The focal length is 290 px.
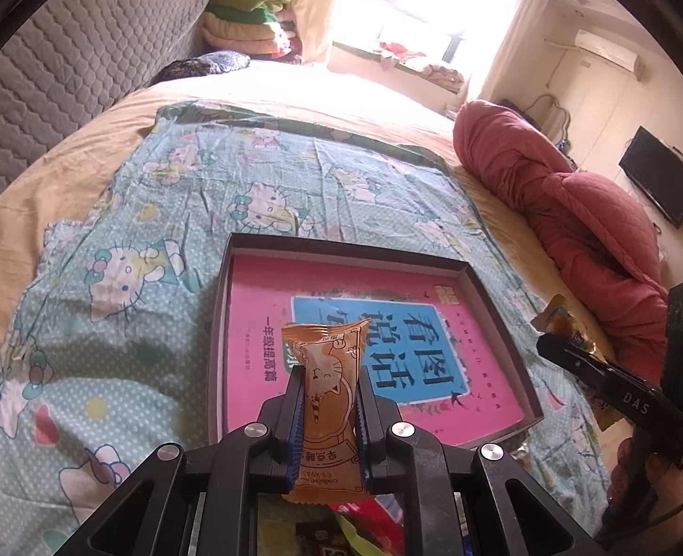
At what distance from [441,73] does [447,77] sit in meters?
0.07

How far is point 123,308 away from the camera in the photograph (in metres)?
0.19

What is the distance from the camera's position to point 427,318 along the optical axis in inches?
12.05

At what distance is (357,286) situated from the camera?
0.31 metres

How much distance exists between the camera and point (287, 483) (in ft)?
0.19

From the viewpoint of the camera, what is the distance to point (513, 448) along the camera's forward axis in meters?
0.22

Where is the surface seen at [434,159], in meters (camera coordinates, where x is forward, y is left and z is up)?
(0.678, -0.241, 0.310)

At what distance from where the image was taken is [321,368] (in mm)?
99

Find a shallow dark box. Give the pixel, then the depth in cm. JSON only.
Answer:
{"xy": [220, 317], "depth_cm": 21.0}

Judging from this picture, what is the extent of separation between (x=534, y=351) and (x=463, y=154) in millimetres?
636

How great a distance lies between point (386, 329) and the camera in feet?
0.91

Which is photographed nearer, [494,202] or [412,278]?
[412,278]

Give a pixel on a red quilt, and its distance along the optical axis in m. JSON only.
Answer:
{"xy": [572, 214], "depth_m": 0.571}

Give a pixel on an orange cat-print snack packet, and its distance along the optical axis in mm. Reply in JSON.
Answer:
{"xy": [327, 396], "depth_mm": 94}

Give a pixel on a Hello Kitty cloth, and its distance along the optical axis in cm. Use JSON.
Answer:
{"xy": [119, 307], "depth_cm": 18.8}

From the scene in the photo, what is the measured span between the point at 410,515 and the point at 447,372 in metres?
0.24

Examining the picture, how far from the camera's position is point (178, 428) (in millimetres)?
158

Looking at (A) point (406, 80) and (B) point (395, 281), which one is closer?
(B) point (395, 281)

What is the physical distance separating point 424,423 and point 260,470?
0.639 feet

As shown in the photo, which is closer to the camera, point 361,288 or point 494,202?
point 361,288

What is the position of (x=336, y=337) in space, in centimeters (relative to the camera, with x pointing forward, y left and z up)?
(10.8, 0.2, -2.2)
